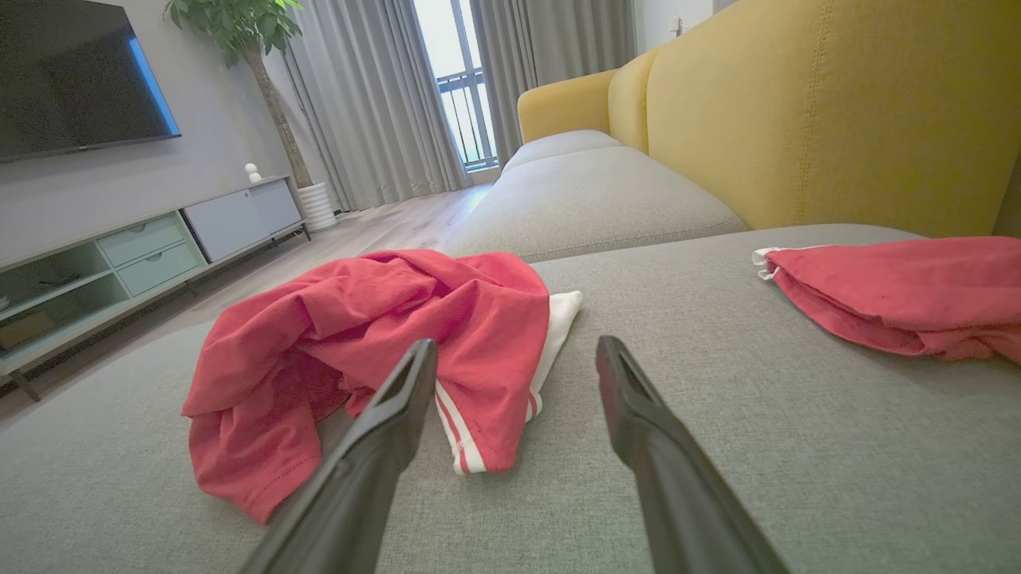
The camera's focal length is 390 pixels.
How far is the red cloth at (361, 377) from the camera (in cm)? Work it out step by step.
Actual size ≈ 21.9 cm
Endpoints: (188, 416), (545, 337)
Size in pixels = √((545 - 188)² + (416 - 337)²) = 366 px
Depth = focal length · actual size / size in pixels = 390 · 21.9 / 366 = 23.3 cm
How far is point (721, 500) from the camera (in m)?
0.061
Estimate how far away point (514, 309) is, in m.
0.234
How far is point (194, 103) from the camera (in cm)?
253.3
